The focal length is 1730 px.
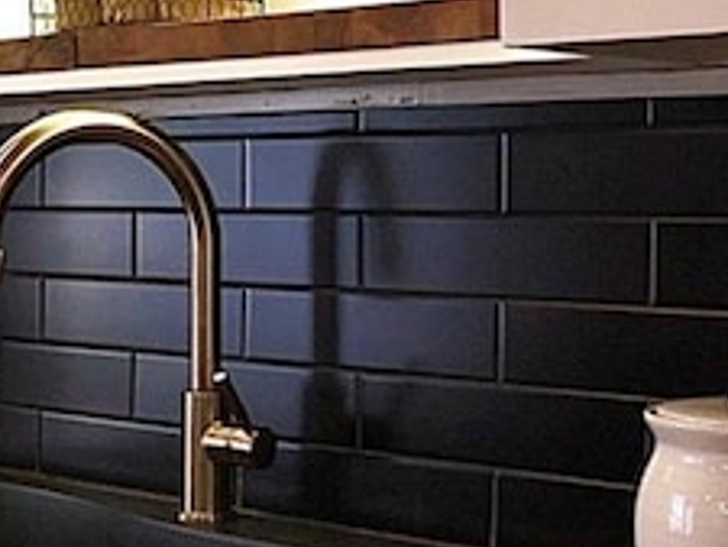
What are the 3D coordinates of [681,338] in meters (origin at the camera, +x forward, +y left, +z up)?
(1.55, -0.27, -0.06)

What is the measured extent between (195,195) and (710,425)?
592 mm

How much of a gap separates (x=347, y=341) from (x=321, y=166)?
18 centimetres

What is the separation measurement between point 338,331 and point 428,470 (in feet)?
0.56

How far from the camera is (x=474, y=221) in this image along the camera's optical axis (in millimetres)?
1665

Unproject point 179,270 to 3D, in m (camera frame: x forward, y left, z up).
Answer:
(1.91, 0.20, 0.00)

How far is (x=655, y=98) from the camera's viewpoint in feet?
5.08

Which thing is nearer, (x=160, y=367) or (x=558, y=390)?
(x=558, y=390)

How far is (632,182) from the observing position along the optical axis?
1.57 meters

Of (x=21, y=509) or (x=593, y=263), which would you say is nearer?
(x=593, y=263)

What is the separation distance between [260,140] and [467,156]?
0.84ft

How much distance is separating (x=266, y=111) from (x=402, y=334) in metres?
0.28

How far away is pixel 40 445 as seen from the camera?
205 cm

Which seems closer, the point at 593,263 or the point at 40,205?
the point at 593,263

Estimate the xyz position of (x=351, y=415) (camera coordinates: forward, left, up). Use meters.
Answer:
(1.76, 0.01, -0.14)

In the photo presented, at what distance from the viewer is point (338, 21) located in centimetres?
147

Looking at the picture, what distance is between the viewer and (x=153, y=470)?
1.93 meters

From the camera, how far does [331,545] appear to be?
1628mm

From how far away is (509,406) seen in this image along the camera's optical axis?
1653mm

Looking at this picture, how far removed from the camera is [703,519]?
1.32m

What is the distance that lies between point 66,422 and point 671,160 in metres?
0.82
